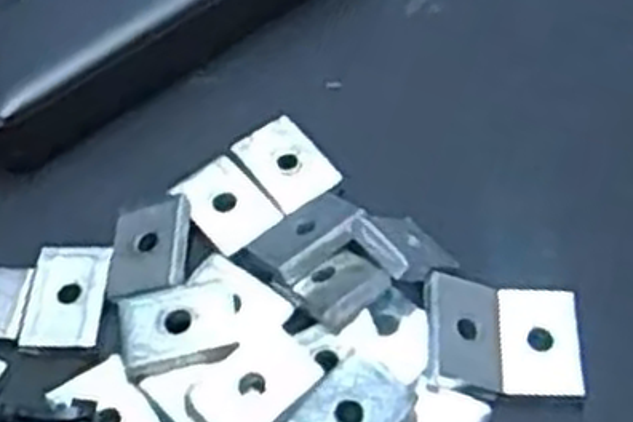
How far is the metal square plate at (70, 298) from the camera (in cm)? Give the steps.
Opposite edges: (64, 247), (64, 349)
True span ≈ 2.6 cm
Apparent span = 349 − 247 = 102 px
Focal length ≈ 1100 px
Depth = focal length × true span ÷ apparent span = 1100 × 2.6 ÷ 102 = 28.0 cm
